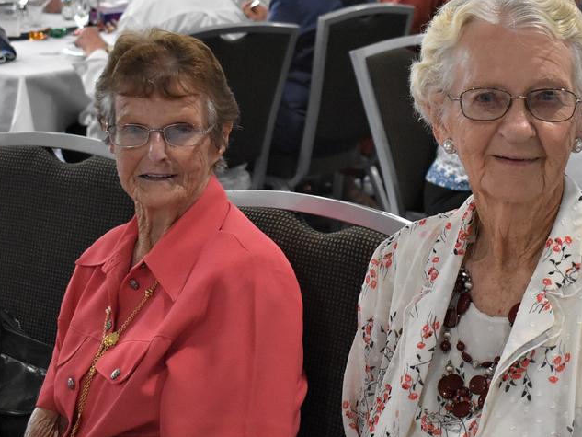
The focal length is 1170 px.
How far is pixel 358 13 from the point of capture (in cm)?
391

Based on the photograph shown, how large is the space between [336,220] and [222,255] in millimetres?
202

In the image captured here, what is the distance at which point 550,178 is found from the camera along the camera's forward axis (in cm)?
151

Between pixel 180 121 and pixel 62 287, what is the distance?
17.6 inches

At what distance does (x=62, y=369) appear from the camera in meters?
1.82

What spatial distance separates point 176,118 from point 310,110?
2124mm

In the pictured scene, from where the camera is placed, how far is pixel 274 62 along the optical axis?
3720 millimetres

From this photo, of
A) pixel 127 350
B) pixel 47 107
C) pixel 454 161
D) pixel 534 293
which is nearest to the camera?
pixel 534 293

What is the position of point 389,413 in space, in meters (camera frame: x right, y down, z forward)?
(0.13, 0.25, 1.50)

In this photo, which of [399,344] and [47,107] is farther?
[47,107]

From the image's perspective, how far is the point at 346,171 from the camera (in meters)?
4.85

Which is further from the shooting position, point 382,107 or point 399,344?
point 382,107

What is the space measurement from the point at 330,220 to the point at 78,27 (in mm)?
3143

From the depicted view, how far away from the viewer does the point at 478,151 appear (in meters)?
1.56

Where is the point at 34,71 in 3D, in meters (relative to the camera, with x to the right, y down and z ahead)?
(-0.85, -0.49, 3.91)

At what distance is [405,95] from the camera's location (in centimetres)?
312

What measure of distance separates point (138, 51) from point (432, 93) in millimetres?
482

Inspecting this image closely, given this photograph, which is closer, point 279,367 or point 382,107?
point 279,367

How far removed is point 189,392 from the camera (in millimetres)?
1628

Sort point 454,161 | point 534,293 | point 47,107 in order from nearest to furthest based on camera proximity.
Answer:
point 534,293 < point 454,161 < point 47,107

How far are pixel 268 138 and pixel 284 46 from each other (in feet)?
1.05

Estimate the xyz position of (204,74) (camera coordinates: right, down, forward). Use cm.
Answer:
(-14, -23, 186)

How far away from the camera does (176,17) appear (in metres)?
3.72
